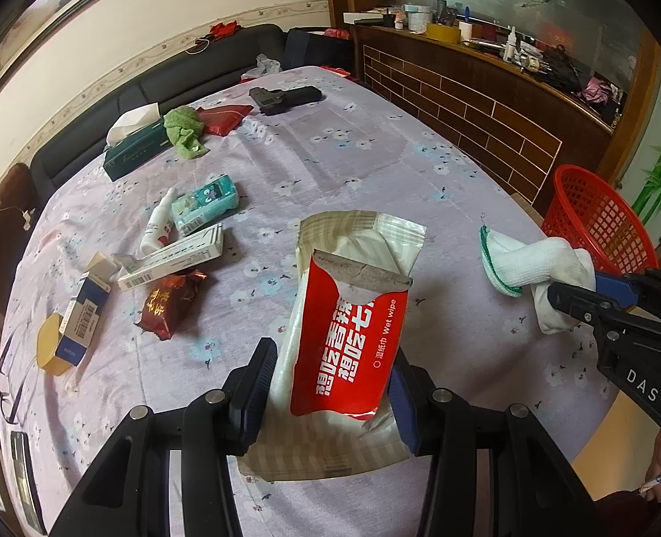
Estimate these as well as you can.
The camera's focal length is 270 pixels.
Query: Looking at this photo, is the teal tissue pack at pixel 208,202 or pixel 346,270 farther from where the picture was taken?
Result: The teal tissue pack at pixel 208,202
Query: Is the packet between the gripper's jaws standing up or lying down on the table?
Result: lying down
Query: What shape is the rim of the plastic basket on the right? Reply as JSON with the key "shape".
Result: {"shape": "round"}
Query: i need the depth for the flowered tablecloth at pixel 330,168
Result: 29.7cm
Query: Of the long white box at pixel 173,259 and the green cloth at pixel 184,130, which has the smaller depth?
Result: The long white box
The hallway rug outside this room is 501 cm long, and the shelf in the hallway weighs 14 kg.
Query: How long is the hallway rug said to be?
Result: The hallway rug is said to be 501 cm long.
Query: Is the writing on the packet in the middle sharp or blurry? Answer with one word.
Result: Sharp
